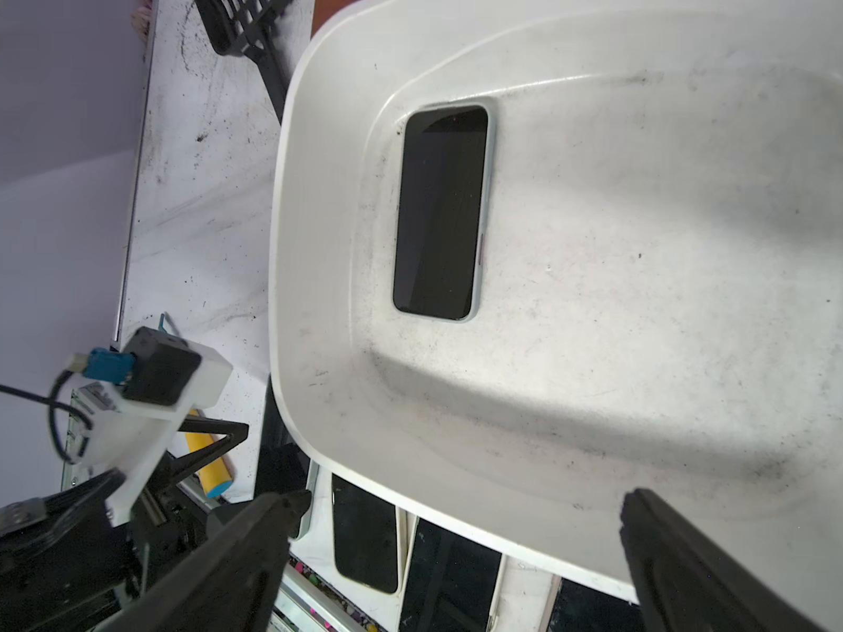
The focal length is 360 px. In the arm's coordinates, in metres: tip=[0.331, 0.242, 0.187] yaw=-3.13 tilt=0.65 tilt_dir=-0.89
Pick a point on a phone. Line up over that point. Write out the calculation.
Phone: at (449, 135)
Going straight down, the gripper lands at: (558, 395)
Error right in the image ~ -0.076 m
Error up in the image ~ 0.180 m
Image right, in the arm's axes = (cos(yaw), sin(yaw)) = (cos(-3.13), sin(-3.13)) = (-1.000, -0.012)
Image up, in the arm's axes = (-sin(yaw), cos(yaw)) = (0.012, -1.000)
Move = error right * image right + error up * image up = -0.076 * (-1.000, -0.012) + 0.180 * (0.012, -1.000) = (0.078, -0.179) m
Target = tip + move = (0.331, 0.242) + (0.078, -0.179) = (0.409, 0.063) m
Distance to move = sqrt(0.078**2 + (-0.179)**2) = 0.195 m
Lined up to begin with (within 0.02 m)? 0.195 >= 0.02, so no
